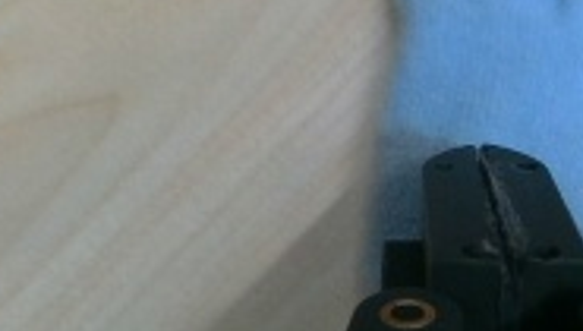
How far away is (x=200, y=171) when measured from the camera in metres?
0.125

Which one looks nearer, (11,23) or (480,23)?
(480,23)

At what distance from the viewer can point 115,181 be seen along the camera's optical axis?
0.414ft

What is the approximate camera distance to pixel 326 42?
0.429ft

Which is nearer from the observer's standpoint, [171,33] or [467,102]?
[467,102]

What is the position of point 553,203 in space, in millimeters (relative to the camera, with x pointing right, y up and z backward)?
(33, -5, -84)

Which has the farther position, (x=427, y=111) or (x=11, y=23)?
(x=11, y=23)

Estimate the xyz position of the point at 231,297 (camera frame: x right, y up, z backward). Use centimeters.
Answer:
(-0.9, -2.2, -11.8)

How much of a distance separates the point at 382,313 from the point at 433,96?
0.154ft

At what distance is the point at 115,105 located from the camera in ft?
0.428

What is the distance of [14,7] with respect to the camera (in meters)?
0.138

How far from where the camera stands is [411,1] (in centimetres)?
11.9

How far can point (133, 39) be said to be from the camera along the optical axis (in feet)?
0.440

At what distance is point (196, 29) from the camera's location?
5.26 inches

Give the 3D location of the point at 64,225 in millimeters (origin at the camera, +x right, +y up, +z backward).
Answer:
(-37, -10, -125)

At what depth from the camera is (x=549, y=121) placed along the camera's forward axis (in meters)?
0.103

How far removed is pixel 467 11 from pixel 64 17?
0.246 ft

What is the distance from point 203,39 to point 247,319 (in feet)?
0.172

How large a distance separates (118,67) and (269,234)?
42mm

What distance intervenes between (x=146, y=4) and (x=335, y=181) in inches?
1.96

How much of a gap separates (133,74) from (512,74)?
0.068m
